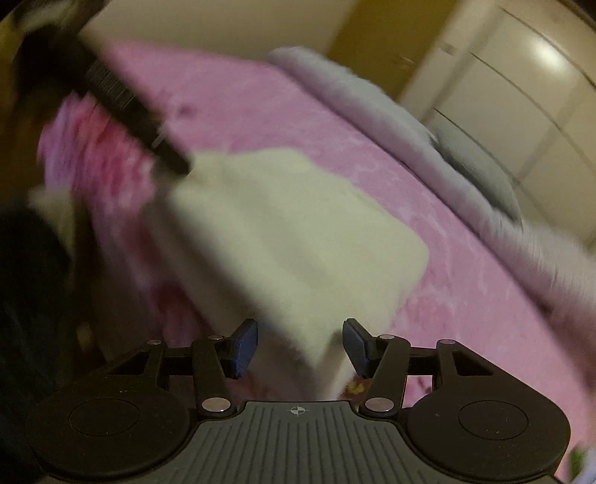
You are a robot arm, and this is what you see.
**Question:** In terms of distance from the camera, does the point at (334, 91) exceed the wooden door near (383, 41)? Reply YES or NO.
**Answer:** NO

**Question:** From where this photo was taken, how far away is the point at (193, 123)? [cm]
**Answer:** 40.5 cm

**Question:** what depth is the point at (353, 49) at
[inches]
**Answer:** 72.0 in

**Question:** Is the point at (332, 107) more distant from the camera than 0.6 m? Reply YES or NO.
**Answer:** YES

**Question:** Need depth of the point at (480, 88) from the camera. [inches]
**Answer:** 54.8 in

